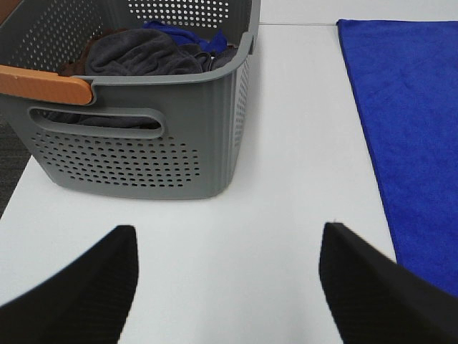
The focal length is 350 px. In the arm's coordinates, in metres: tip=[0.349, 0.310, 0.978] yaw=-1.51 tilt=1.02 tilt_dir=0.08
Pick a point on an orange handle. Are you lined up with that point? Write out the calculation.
Orange handle: at (42, 84)
Where the gripper would land if lowered vertically: below the picture
Gap right in the picture ~ -0.142 m
Gap up in the picture ~ 0.163 m
Picture right, in the arm's axes = (cos(yaw), sin(yaw)) = (cos(-1.51), sin(-1.51)) = (0.061, -0.998)
Picture up, in the arm's axes = (-sin(yaw), cos(yaw)) = (0.998, 0.061)
Move = gap right * picture right + gap up * picture up = -0.142 * (0.061, -0.998) + 0.163 * (0.998, 0.061) = (0.154, 0.152) m
Goal = tip + move = (0.349, 0.310) + (0.154, 0.152) = (0.503, 0.462) m
Length of the move = sqrt(0.154**2 + 0.152**2) = 0.216 m
Lined up (within 0.02 m)? 0.216 >= 0.02, so no
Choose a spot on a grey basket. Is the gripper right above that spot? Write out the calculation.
Grey basket: at (144, 143)
Where the gripper would land if lowered vertically: below the picture
Gap right in the picture ~ -0.079 m
Gap up in the picture ~ 0.166 m
Picture right, in the arm's axes = (cos(yaw), sin(yaw)) = (cos(-1.51), sin(-1.51)) = (0.061, -0.998)
Picture up, in the arm's axes = (-sin(yaw), cos(yaw)) = (0.998, 0.061)
Move = gap right * picture right + gap up * picture up = -0.079 * (0.061, -0.998) + 0.166 * (0.998, 0.061) = (0.161, 0.089) m
Goal = tip + move = (0.349, 0.310) + (0.161, 0.089) = (0.510, 0.399) m
Length of the move = sqrt(0.161**2 + 0.089**2) = 0.184 m
Lined up (within 0.02 m)? 0.184 >= 0.02, so no
